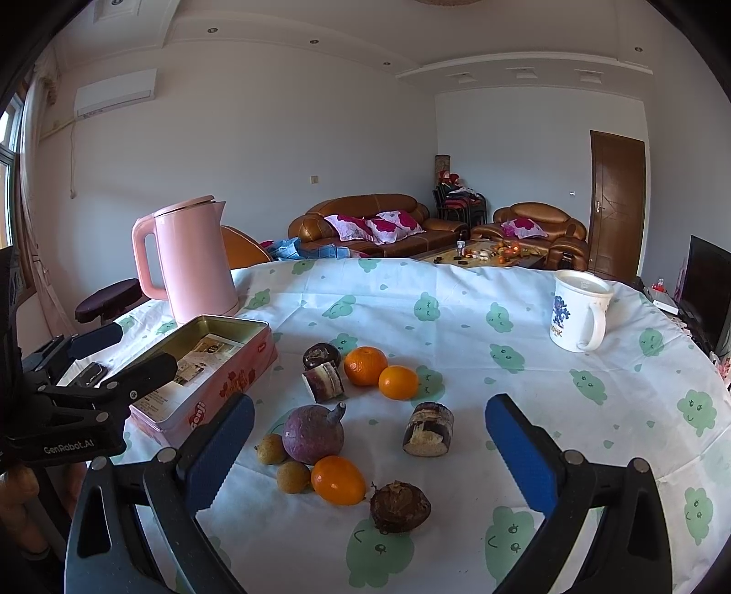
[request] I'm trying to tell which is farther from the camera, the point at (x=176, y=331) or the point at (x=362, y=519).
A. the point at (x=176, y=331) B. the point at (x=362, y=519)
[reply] A. the point at (x=176, y=331)
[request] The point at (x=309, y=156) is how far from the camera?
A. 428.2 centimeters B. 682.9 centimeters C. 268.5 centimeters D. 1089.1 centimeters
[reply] C. 268.5 centimeters
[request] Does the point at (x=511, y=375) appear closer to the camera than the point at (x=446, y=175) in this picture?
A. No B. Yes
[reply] B. Yes
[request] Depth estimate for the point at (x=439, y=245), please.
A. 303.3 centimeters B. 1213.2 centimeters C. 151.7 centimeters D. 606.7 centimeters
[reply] A. 303.3 centimeters
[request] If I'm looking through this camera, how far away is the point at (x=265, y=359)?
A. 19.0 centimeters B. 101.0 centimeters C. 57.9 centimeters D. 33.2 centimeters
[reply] D. 33.2 centimeters
